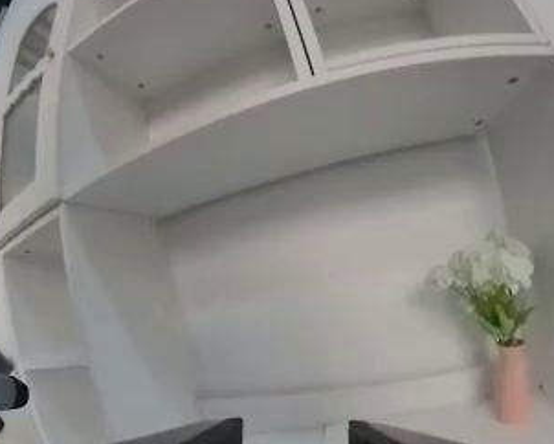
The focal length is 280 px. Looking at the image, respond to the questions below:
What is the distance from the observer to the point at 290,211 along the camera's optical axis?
1.793ft

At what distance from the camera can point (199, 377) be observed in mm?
553

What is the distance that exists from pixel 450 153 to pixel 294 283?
1.271ft

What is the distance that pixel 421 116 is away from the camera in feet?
1.268

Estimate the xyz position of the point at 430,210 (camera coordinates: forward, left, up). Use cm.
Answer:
(47.0, -27.6, 3.1)

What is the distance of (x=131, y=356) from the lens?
16.39 inches

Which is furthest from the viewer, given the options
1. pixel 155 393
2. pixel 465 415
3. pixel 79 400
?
pixel 79 400

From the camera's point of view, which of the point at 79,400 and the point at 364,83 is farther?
the point at 79,400

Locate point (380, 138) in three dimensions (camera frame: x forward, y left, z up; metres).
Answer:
(0.449, -0.168, 0.143)

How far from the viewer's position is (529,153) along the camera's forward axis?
12.61 inches

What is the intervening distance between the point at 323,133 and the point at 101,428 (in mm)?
817

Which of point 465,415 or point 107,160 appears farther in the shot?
point 107,160

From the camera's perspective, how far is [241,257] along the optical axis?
1.848ft

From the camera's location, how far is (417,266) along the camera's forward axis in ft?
1.514

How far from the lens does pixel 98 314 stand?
1.281ft

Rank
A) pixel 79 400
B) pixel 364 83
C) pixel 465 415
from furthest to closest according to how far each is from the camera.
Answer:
pixel 79 400, pixel 465 415, pixel 364 83

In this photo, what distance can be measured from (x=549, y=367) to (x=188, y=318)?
704 mm

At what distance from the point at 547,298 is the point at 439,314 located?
187 mm

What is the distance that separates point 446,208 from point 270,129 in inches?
13.35

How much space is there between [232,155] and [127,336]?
35.2 cm

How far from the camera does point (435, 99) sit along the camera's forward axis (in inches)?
13.46

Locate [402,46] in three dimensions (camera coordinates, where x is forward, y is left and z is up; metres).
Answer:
(0.523, -0.248, 0.374)
